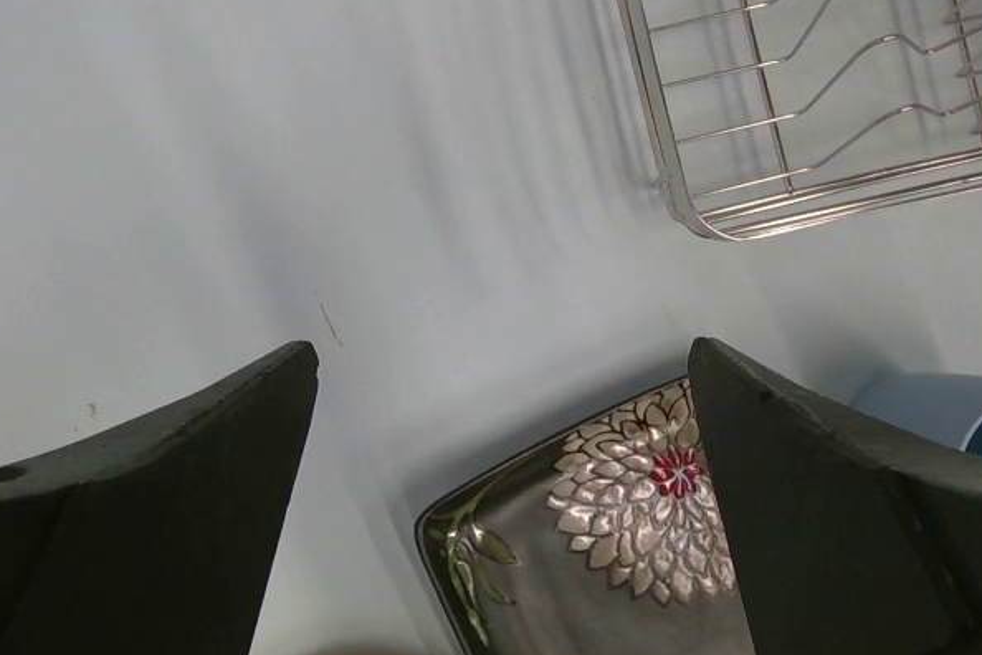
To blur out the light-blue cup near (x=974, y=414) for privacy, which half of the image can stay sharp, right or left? Left
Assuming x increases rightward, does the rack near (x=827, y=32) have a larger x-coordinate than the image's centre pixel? Yes
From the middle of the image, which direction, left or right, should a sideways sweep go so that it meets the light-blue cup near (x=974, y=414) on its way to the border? Right
